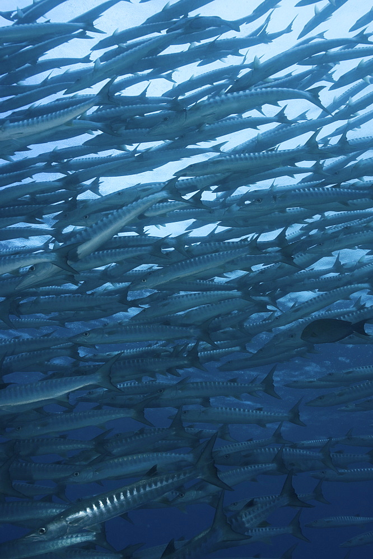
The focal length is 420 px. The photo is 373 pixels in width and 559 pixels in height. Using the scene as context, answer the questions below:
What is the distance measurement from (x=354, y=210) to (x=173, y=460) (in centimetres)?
444

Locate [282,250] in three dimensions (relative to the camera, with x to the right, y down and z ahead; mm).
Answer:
(1242, -373, 5461)

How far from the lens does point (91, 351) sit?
881 inches

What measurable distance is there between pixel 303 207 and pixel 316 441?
213 inches

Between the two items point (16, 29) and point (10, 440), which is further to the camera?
point (10, 440)

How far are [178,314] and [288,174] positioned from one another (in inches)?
106

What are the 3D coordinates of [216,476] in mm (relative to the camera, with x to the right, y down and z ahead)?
(339, 2235, 4781)

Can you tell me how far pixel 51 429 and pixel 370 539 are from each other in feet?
28.8

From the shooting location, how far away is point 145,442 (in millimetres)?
6918

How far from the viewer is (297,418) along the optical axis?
734cm

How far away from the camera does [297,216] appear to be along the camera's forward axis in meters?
6.25

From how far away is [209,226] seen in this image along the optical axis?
479 inches

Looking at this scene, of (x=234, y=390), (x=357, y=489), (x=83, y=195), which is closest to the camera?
(x=234, y=390)

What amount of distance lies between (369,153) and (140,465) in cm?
863

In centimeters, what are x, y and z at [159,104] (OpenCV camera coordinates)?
(-35, -231, 556)

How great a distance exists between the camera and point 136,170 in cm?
607

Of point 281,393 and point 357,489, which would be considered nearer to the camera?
point 281,393

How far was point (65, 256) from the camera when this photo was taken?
14.2 feet

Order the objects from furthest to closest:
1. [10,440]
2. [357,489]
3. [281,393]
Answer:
1. [357,489]
2. [281,393]
3. [10,440]

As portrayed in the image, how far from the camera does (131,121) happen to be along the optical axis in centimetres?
554

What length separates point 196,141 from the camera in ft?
18.8

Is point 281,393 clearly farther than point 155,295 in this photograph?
Yes

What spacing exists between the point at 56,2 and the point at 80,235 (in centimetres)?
300
